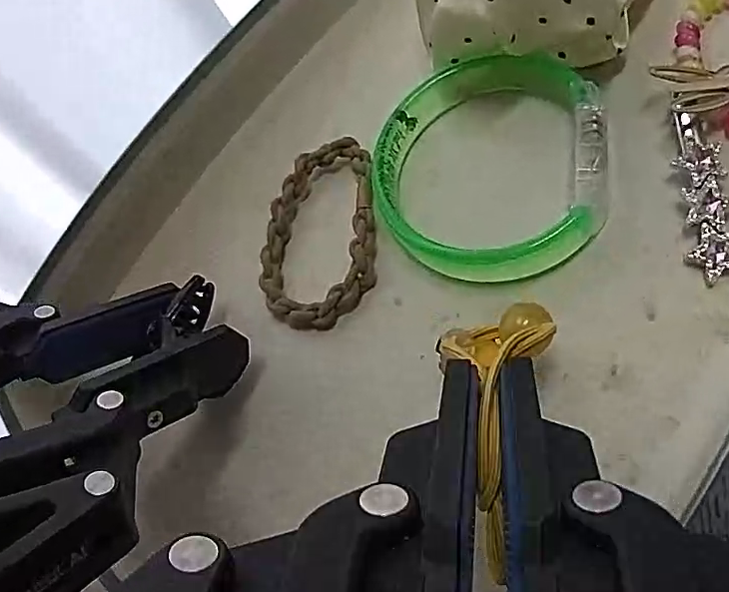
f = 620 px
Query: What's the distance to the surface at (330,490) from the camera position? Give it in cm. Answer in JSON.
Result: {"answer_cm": 17}
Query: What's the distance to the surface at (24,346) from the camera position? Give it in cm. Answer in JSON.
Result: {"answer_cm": 16}
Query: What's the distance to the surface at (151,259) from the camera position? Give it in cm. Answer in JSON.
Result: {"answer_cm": 23}
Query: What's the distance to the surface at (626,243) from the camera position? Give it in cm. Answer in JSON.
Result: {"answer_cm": 16}
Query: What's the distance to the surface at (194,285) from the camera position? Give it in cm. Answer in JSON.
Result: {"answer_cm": 19}
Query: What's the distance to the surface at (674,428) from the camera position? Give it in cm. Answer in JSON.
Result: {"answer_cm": 14}
